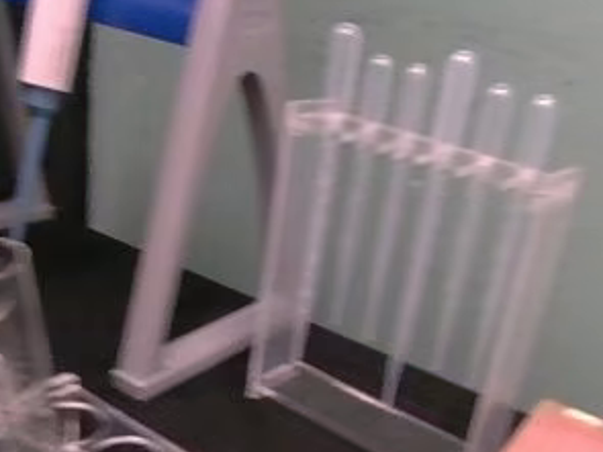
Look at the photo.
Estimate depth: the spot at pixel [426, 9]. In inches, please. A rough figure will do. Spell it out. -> thirty-two inches
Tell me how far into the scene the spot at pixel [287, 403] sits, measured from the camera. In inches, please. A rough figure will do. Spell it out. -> twenty inches
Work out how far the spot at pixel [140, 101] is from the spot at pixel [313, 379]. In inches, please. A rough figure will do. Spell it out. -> twenty-five inches
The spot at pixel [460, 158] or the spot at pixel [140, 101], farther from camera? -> the spot at pixel [140, 101]
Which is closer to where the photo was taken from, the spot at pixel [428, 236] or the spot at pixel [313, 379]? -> the spot at pixel [428, 236]
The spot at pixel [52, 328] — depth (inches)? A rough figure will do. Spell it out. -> twenty-two inches
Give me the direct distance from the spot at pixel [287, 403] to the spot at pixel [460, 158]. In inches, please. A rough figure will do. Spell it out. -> eight inches
